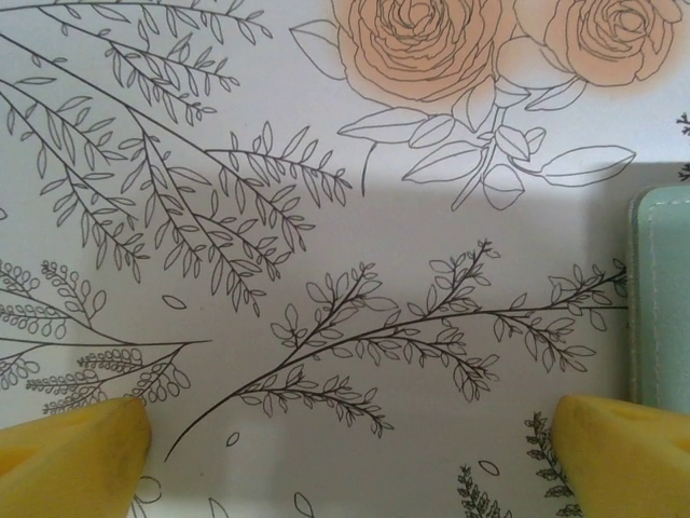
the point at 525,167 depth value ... 9 cm.
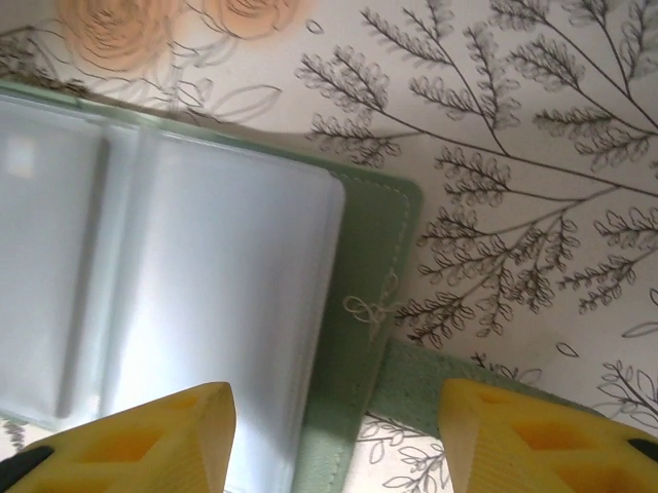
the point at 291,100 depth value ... 11 cm.
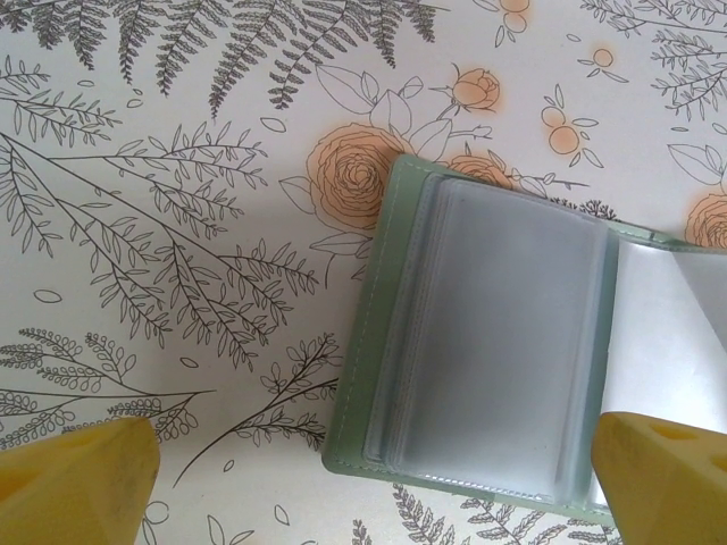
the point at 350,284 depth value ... 15 cm.
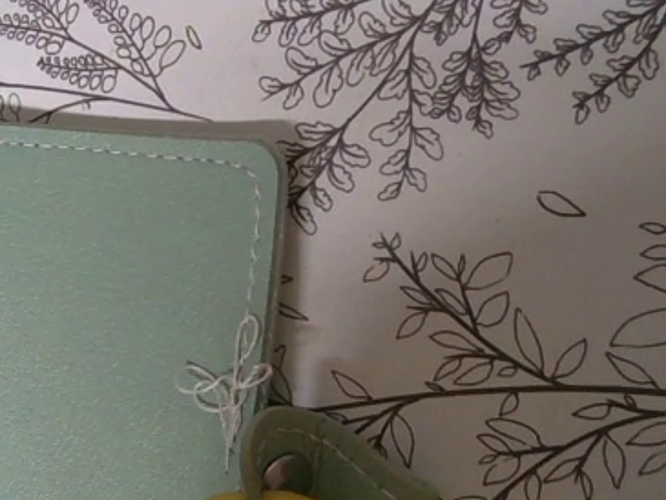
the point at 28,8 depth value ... 11 cm.
